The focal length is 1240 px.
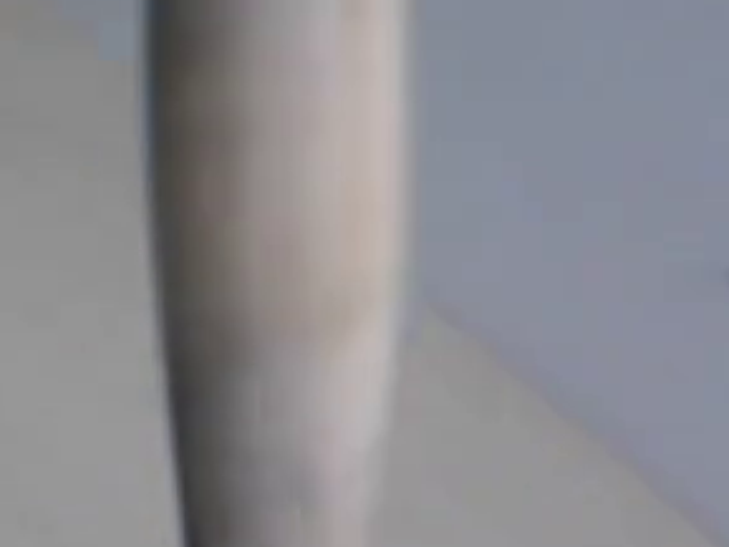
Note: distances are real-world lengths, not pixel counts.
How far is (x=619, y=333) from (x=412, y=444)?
113mm

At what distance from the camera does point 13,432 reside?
49.0 centimetres

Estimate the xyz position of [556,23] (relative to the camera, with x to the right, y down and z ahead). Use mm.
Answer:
(84, -110, 568)

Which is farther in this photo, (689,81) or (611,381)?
(611,381)

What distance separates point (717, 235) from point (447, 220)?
0.445ft

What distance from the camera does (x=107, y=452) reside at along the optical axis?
50.3 cm

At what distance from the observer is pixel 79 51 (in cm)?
72.6

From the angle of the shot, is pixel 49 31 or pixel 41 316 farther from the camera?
pixel 49 31

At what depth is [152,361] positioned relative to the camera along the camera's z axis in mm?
555

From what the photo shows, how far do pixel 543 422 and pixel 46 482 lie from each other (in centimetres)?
27.1

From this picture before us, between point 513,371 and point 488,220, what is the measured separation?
8.2cm

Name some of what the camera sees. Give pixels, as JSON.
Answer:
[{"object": "paint brush", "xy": [271, 230]}]

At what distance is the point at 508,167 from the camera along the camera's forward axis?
60.8cm

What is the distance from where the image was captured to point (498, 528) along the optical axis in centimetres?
56.9

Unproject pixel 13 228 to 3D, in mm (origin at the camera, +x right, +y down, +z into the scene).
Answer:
(-168, -22, 585)

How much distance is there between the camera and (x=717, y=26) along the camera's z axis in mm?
529

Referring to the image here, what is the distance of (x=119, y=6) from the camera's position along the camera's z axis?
0.715 m
